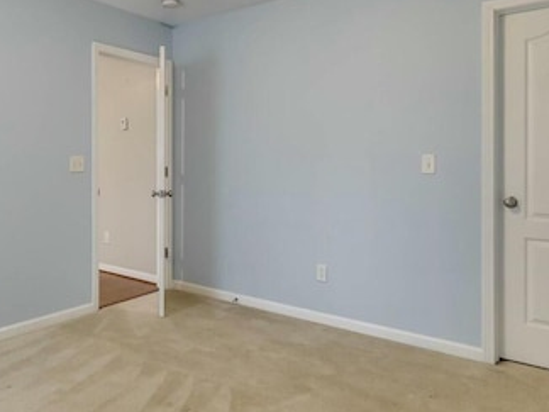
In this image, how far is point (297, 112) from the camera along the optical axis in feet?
11.4

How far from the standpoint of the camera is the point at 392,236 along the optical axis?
10.4 ft

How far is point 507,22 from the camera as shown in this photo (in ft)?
9.23

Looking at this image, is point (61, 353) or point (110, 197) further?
point (110, 197)

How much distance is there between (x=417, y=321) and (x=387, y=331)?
0.21 meters

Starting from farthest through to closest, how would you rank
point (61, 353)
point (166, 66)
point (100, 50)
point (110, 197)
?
point (110, 197), point (166, 66), point (100, 50), point (61, 353)

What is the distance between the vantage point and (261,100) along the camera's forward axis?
3.62m

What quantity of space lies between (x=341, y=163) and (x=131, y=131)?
2239mm

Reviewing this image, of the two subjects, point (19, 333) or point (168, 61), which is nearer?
point (19, 333)

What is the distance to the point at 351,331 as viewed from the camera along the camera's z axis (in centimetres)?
334

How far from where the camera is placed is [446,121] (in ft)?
9.70

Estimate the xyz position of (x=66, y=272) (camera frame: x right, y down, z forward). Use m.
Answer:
(-1.49, 0.47, 3.24)

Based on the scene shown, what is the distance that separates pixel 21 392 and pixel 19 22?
2225 millimetres

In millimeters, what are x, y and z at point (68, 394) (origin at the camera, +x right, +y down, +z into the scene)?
(-1003, 909, 2218)

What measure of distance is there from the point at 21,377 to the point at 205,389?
3.20ft

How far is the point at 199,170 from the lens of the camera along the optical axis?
4.00m

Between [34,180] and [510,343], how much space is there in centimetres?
306

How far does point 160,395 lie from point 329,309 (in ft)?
4.93

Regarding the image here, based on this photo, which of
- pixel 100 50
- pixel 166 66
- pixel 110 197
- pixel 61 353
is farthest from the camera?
pixel 110 197

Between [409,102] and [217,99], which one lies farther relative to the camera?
[217,99]

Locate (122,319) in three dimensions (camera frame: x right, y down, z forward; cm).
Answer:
(-110, 82, 334)

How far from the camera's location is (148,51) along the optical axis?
3.77 metres

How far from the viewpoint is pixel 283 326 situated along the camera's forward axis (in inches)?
133
